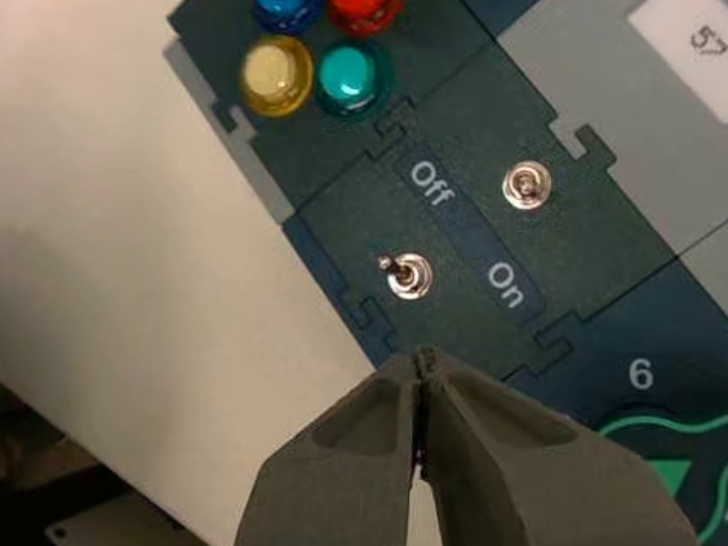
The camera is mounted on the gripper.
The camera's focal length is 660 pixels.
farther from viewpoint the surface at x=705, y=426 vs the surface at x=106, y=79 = the surface at x=106, y=79
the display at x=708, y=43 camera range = 21.4 centimeters
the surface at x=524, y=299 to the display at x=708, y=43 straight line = 10.6 centimeters
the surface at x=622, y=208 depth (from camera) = 22.2 centimeters
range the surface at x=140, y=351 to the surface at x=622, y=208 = 29.2 centimeters
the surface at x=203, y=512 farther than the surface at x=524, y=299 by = 14.7 centimeters
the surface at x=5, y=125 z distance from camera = 44.2 centimeters
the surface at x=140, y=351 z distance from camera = 39.8 centimeters
